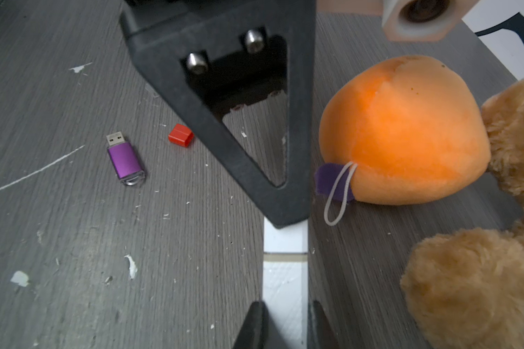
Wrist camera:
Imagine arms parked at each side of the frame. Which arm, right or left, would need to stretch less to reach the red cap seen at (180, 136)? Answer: Left.
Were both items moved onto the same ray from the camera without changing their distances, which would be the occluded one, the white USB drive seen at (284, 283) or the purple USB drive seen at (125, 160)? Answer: The purple USB drive.
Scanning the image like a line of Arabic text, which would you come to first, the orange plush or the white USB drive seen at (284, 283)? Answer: The orange plush.
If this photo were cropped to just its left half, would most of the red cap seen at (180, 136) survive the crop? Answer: Yes.
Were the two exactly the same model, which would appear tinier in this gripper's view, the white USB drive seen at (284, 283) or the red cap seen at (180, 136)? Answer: The red cap.
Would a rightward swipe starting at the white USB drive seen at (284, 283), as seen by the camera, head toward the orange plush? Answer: Yes.
